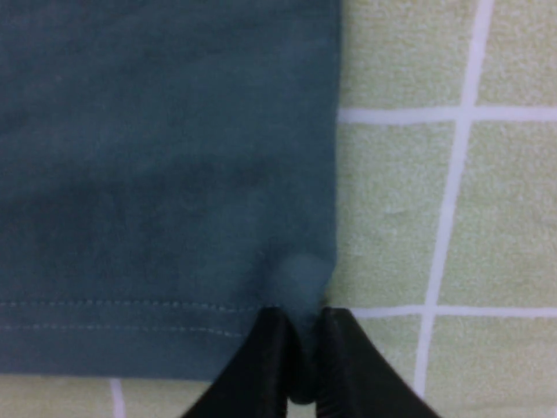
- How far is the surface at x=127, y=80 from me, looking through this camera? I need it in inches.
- 4.2in
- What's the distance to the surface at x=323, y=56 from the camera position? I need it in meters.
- 0.101m
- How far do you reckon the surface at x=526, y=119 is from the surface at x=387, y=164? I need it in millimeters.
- 28mm
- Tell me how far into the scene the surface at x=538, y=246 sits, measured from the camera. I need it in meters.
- 0.116m
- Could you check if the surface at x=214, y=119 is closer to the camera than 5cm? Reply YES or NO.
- NO
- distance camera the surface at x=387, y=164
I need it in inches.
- 4.3in
